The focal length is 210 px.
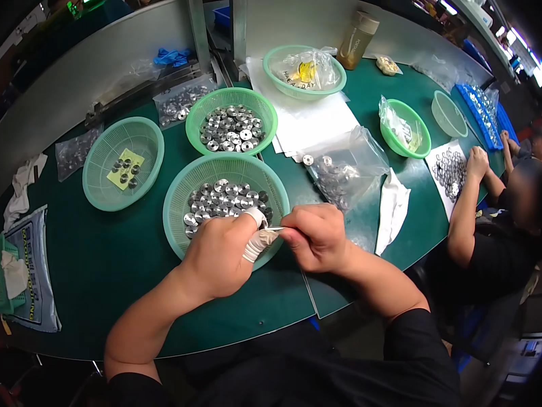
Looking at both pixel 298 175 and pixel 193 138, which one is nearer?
pixel 193 138

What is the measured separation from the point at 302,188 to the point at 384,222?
0.623ft

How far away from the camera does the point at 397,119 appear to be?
40.4cm

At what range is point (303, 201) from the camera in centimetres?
37.9

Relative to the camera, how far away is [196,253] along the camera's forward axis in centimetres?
20.8

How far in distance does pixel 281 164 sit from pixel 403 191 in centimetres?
28.6

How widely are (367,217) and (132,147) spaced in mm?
516

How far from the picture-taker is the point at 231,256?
0.658 feet

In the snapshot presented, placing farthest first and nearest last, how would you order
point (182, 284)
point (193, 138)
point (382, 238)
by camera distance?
1. point (382, 238)
2. point (193, 138)
3. point (182, 284)

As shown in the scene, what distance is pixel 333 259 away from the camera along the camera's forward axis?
0.241 meters

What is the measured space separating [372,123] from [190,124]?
1.378ft

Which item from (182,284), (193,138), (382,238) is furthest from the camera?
(382,238)

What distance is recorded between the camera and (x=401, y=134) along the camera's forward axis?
0.420 meters

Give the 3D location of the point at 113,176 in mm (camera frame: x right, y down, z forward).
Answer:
(-332, -60, 344)

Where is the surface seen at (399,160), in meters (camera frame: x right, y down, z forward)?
(0.333, -0.112, 0.457)

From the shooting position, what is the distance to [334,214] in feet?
0.791

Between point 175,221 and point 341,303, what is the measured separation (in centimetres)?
32.8

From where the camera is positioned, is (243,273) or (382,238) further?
(382,238)

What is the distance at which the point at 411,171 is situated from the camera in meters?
0.434

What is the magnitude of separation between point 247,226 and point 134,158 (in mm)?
319

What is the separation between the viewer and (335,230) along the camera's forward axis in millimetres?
226

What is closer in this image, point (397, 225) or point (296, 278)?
point (296, 278)

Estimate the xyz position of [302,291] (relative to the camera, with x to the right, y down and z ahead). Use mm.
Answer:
(56, 153, 338)
